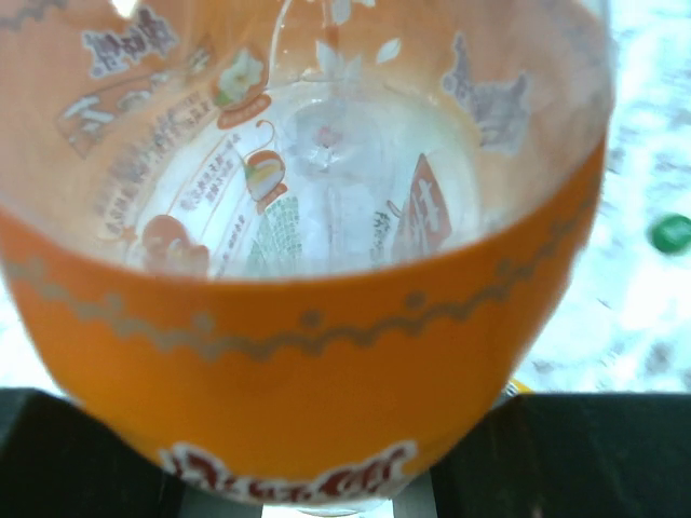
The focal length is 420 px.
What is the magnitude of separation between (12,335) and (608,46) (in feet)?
2.089

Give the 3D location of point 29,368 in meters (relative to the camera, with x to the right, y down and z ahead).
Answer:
(-0.298, 0.098, 0.391)

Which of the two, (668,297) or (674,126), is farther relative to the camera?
(674,126)

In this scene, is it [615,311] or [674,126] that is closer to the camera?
[615,311]

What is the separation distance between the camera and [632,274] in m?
0.320

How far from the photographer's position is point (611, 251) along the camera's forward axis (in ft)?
1.078

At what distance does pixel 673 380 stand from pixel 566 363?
6.9cm

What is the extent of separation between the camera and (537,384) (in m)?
0.304

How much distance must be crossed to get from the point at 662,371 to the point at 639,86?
251 millimetres

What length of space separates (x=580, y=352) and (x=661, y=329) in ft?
0.194

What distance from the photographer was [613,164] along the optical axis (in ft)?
1.160

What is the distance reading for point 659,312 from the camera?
1.007ft

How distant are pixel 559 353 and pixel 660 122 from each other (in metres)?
0.224

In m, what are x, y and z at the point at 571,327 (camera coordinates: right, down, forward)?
(0.167, 0.048, 0.315)

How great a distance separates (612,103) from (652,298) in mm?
182

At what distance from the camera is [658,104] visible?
0.365 m

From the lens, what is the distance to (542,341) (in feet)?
1.029

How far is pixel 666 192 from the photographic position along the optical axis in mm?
337

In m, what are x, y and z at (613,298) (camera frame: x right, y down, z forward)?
(0.200, 0.026, 0.316)

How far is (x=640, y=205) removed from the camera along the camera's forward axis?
0.337m
